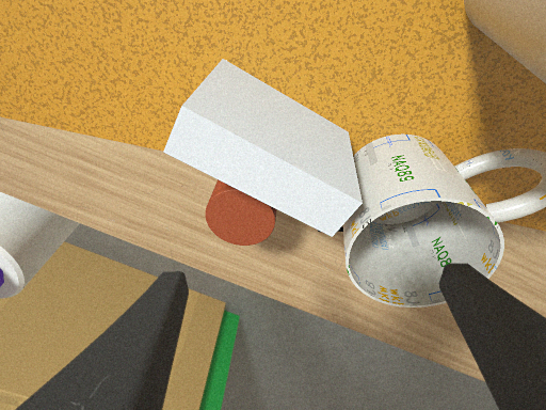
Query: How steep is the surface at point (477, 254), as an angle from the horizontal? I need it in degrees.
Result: ~88 degrees
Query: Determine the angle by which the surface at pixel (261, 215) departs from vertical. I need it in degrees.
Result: ~90 degrees
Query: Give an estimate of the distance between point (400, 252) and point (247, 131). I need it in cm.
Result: ~14cm
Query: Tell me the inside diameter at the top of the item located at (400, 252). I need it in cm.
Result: ~7cm
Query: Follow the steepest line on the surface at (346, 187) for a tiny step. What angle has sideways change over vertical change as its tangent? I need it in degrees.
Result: ~1 degree
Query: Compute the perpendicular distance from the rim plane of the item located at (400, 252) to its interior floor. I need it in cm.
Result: ~7cm
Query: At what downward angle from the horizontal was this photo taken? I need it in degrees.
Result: ~54 degrees
